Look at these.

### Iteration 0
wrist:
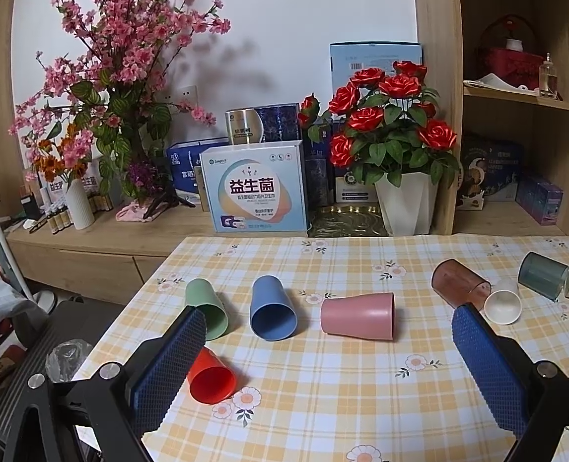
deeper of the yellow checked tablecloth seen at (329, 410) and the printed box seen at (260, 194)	printed box

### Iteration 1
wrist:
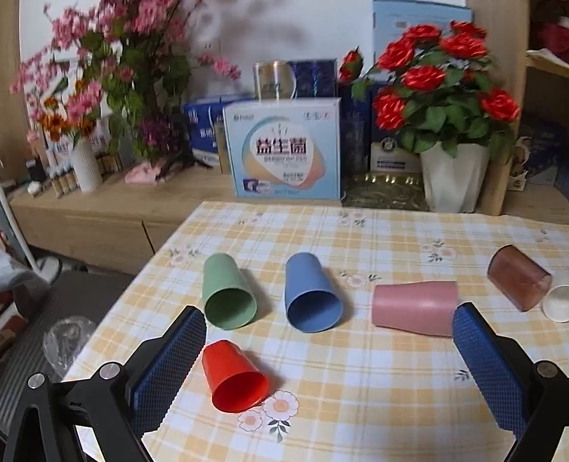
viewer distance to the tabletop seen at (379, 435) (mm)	250

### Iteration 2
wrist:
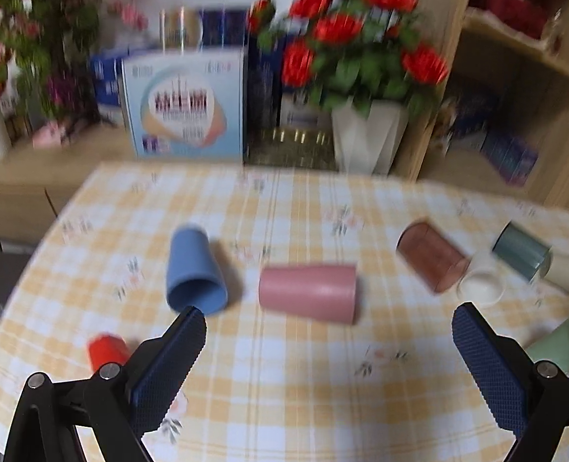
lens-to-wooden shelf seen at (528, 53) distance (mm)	349
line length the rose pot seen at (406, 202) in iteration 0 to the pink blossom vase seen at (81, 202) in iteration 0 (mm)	1151
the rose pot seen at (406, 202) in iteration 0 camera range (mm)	648
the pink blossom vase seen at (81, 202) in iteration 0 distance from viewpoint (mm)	1018
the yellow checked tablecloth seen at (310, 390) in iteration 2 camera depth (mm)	287
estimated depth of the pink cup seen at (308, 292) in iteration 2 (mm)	317
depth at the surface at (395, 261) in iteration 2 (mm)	425
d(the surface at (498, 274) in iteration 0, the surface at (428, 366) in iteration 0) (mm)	287
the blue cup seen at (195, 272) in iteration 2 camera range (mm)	312
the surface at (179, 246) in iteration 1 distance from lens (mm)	573
